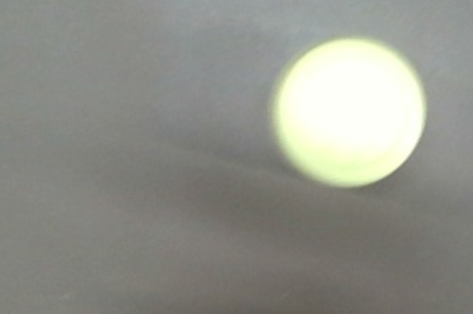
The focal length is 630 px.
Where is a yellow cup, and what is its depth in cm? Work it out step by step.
Pixel: (349, 112)
Edge pixels: (271, 112), (426, 112)
Span in the image = 426 − 271 = 155 px
Real span ≈ 5.9 cm
Distance = focal length × real span / span in the image = 630 × 5.9 / 155 = 24.0 cm
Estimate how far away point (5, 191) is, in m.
0.33
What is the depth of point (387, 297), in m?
0.33
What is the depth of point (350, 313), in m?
0.33
